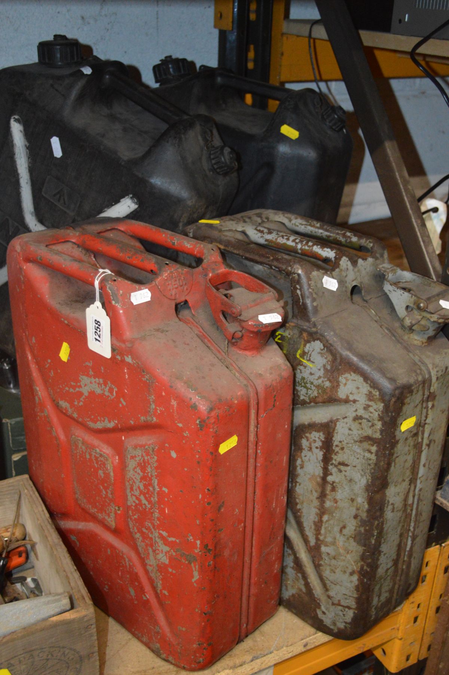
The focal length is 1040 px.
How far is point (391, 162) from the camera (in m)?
1.305
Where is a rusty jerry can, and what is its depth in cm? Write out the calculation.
Position in the image: (156, 428)
Edge pixels: (103, 222), (217, 657)
Size in the image = sqrt((217 - 103)^2 + (657 - 222)^2) = 450 px
Actual size: about 44.9 cm
Distance from the camera = focal length * actual size / size in the image = 1040 * 44.9 / 450 = 103.8 cm
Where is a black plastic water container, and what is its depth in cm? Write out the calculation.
Position in the image: (269, 139)
Edge pixels: (161, 59), (342, 192)
Size in the image = sqrt((342 - 161)^2 + (192 - 59)^2) = 225 px
Actual size: about 29.1 cm
Distance from the camera = focal length * actual size / size in the image = 1040 * 29.1 / 225 = 134.5 cm
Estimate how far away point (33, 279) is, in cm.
107.1
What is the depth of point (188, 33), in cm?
167.4
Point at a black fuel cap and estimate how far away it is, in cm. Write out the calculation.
Position in the image: (59, 52)
Edge pixels: (37, 52), (80, 51)
Size in the image = sqrt((80 - 37)^2 + (52 - 51)^2) = 43 px
Actual size: about 5.8 cm
Distance from the camera = focal length * actual size / size in the image = 1040 * 5.8 / 43 = 140.3 cm
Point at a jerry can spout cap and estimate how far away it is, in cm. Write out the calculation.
Position in the image: (244, 308)
Edge pixels: (216, 273), (266, 341)
Size in the image = sqrt((266 - 216)^2 + (341 - 273)^2) = 84 px
Actual size: about 8.3 cm
Distance from the camera = focal length * actual size / size in the image = 1040 * 8.3 / 84 = 102.8 cm
